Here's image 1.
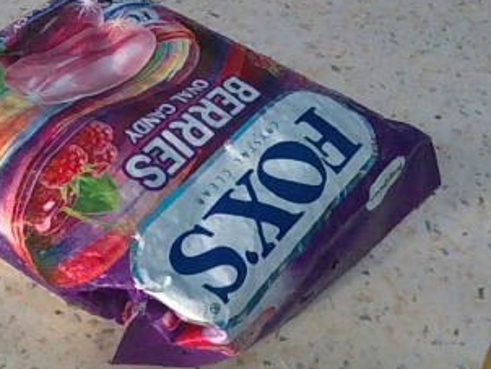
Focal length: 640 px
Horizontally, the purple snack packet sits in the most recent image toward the left.
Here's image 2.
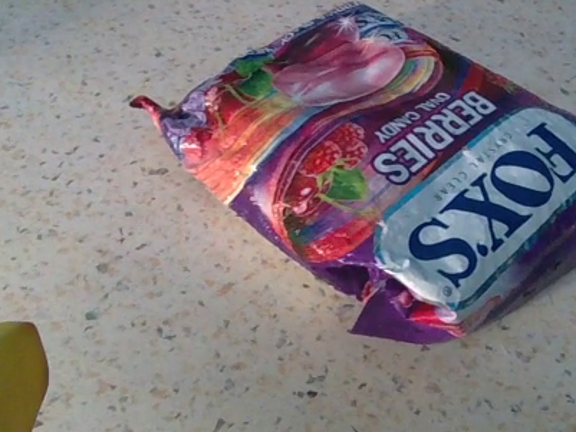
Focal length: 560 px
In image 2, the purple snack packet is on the right.
